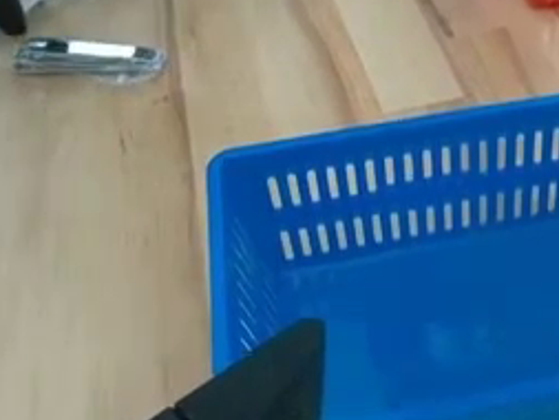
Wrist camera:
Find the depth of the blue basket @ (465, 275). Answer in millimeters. Roughly 268 millimeters.
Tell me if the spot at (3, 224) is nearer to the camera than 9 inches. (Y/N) N.
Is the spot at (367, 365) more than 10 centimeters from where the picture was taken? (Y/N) Y.
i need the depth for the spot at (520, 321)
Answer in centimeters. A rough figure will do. It's about 25 centimeters away.
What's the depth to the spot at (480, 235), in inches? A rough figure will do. I'd estimate 11 inches.
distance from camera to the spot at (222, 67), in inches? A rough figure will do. I'd estimate 15 inches.
